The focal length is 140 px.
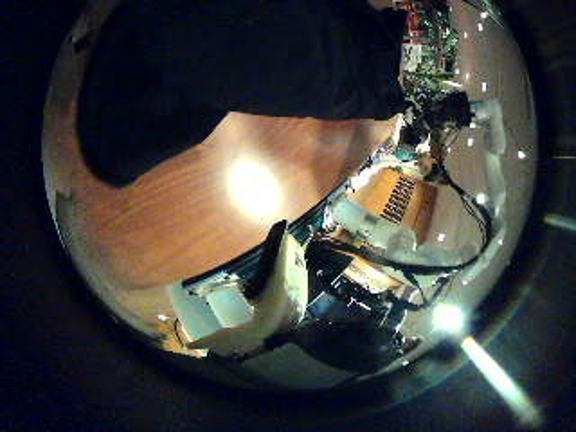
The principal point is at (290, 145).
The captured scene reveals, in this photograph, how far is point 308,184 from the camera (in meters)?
0.201

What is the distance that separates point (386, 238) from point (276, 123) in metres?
0.448

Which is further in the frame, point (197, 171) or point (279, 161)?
point (279, 161)

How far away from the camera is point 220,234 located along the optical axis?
0.401ft

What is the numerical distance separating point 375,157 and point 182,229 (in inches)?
46.10

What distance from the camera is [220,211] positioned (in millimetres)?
116

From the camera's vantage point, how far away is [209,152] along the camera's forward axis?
0.096 meters

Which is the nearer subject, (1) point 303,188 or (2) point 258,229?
(2) point 258,229

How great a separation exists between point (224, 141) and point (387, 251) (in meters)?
0.479

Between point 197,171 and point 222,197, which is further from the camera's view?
point 222,197

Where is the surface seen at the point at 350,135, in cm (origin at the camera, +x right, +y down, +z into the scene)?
(11.4, -1.9, 24.7)

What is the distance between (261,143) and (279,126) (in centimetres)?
2.4

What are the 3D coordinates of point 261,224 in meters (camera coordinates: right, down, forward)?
(-0.037, 0.103, 0.161)

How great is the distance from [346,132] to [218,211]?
22.4cm

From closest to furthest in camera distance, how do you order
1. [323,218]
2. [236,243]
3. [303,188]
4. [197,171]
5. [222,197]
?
[197,171]
[222,197]
[236,243]
[303,188]
[323,218]

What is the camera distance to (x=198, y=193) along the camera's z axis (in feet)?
0.319

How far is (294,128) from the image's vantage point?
14.7cm

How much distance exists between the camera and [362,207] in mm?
396

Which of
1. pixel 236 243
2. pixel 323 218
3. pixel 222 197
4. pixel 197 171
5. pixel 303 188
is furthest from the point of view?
pixel 323 218

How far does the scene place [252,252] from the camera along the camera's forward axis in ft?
0.842

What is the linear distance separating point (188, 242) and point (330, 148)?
0.730 ft

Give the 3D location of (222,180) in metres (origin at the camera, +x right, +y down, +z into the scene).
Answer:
(-0.059, 0.031, 0.110)

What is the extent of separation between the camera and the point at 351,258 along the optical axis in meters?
0.355
